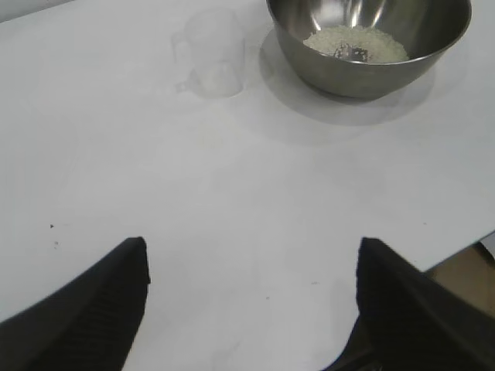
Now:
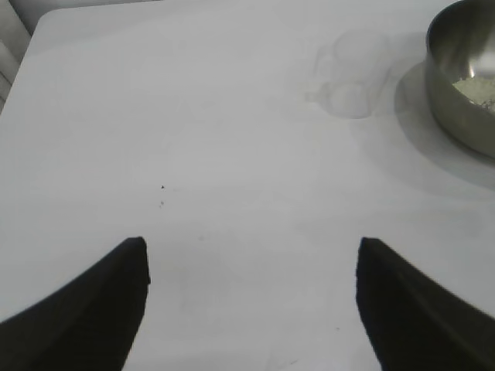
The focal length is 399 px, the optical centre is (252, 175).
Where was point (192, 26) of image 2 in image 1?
[32, 46]
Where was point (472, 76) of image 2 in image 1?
[319, 28]
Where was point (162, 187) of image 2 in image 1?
[51, 226]
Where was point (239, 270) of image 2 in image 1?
[161, 279]
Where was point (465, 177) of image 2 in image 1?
[339, 121]
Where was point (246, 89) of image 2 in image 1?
[112, 97]
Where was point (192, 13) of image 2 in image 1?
[28, 32]
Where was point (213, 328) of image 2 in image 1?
[152, 346]
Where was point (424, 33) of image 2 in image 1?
[264, 0]
